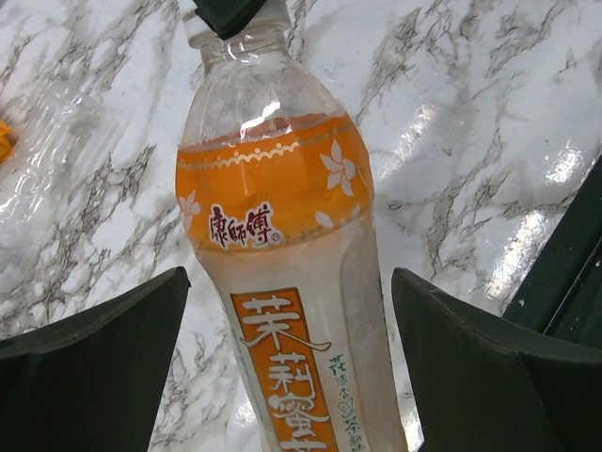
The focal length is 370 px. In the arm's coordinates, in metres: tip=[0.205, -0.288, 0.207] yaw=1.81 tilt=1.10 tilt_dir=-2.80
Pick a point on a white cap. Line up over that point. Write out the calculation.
White cap: at (198, 24)
Going straight down, the gripper lands at: (287, 276)
Gap right in the picture ≈ -0.011 m
Gap up in the picture ≈ 0.065 m
Picture right, in the arm's axes = (cos(yaw), sin(yaw)) = (cos(1.81), sin(1.81)) = (-0.237, 0.972)
Picture up, in the arm's axes = (-sin(yaw), cos(yaw)) = (-0.972, -0.237)
Move = gap right · picture right + gap up · picture up = -0.011 · (-0.237, 0.972) + 0.065 · (-0.972, -0.237) = (-0.061, -0.026) m
New position = tip + move = (0.205, -0.288) + (-0.061, -0.026) = (0.144, -0.314) m
Length of the move = √((-0.061)² + (-0.026)²) = 0.066 m
Lined up before moving (within 0.02 m)? 0.066 ≥ 0.02, so no
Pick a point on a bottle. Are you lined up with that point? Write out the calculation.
Bottle: at (275, 187)
Going straight down, the gripper lands at: (287, 276)
Gap right in the picture ≈ 0.011 m, after correcting for the viewing angle (in raw pixels, the point is left of the landing spot)
Gap up in the picture ≈ 0.019 m
Picture right, in the arm's axes = (cos(yaw), sin(yaw)) = (cos(1.81), sin(1.81)) = (-0.237, 0.972)
Picture up, in the arm's axes = (-sin(yaw), cos(yaw)) = (-0.972, -0.237)
Move = gap right · picture right + gap up · picture up = 0.011 · (-0.237, 0.972) + 0.019 · (-0.972, -0.237) = (-0.021, 0.006) m
New position = tip + move = (0.205, -0.288) + (-0.021, 0.006) = (0.184, -0.282) m
Length of the move = √((-0.021)² + 0.006²) = 0.022 m
Lined up (within 0.02 m)? 0.022 ≥ 0.02, so no
